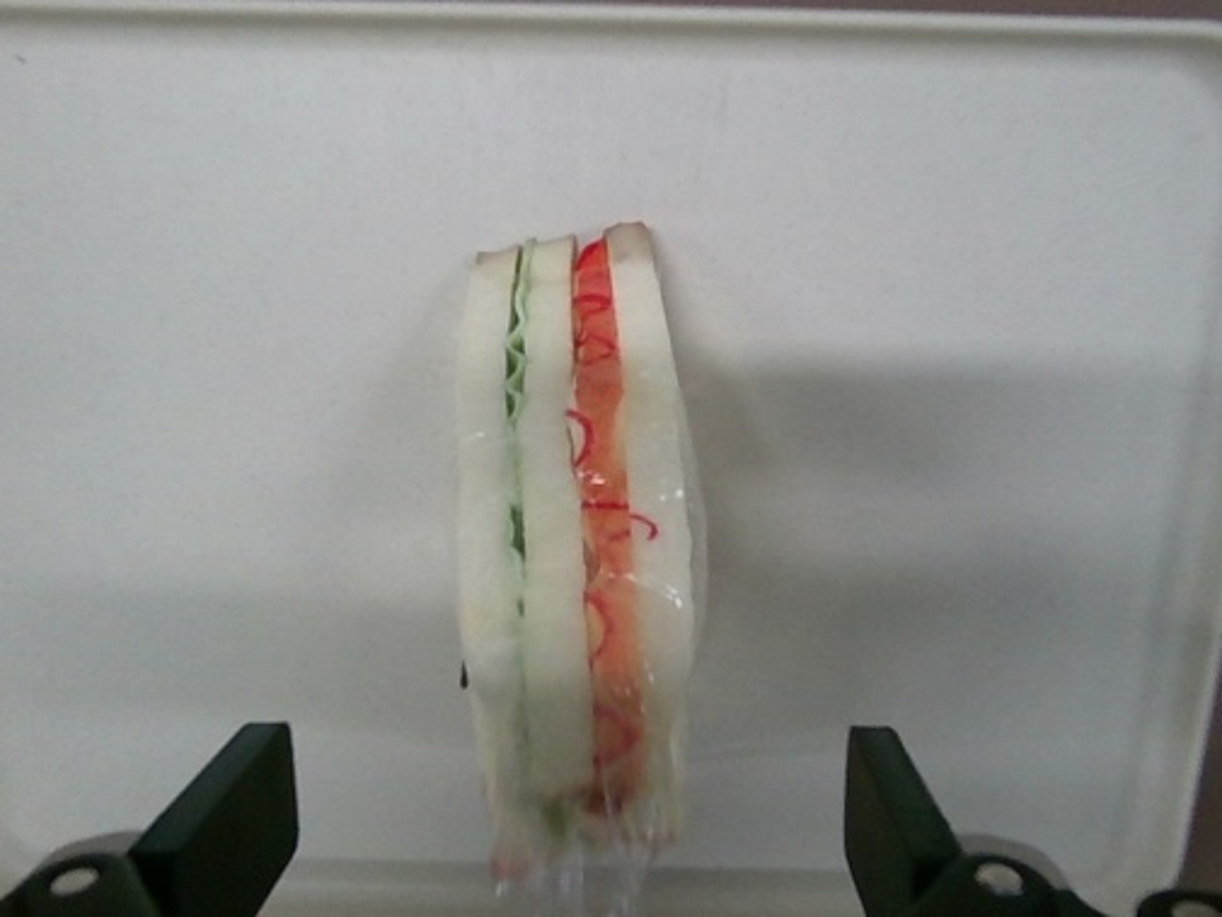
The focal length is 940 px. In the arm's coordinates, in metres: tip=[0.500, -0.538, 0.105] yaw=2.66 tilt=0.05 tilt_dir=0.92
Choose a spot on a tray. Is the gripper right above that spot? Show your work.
Tray: at (158, 330)
Going straight down, the gripper lands at: (585, 686)
Gap right in the picture: about -0.119 m
Gap up in the picture: about 0.062 m
Picture right, in the arm's axes = (cos(yaw), sin(yaw)) = (cos(2.66), sin(2.66)) = (-0.886, 0.463)
Picture up, in the arm's axes = (-sin(yaw), cos(yaw)) = (-0.463, -0.886)
Move = gap right * picture right + gap up * picture up = -0.119 * (-0.886, 0.463) + 0.062 * (-0.463, -0.886) = (0.077, -0.110) m
Target = tip + move = (0.500, -0.538) + (0.077, -0.110) = (0.577, -0.648) m
Length of the move = sqrt(0.077^2 + (-0.110)^2) = 0.134 m
Lined up (within 0.02 m)? 0.134 >= 0.02, so no
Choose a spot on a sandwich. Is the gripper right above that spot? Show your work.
Sandwich: at (579, 572)
Going straight down, the gripper lands at: (585, 686)
Gap right in the picture: about -0.001 m
Gap up in the picture: about 0.020 m
Picture right, in the arm's axes = (cos(yaw), sin(yaw)) = (cos(2.66), sin(2.66)) = (-0.886, 0.463)
Picture up, in the arm's axes = (-sin(yaw), cos(yaw)) = (-0.463, -0.886)
Move = gap right * picture right + gap up * picture up = -0.001 * (-0.886, 0.463) + 0.020 * (-0.463, -0.886) = (-0.008, -0.018) m
Target = tip + move = (0.500, -0.538) + (-0.008, -0.018) = (0.492, -0.556) m
Length of the move = sqrt((-0.008)^2 + (-0.018)^2) = 0.01970 m
Lined up (within 0.02 m)? 0.01970 < 0.02, so yes
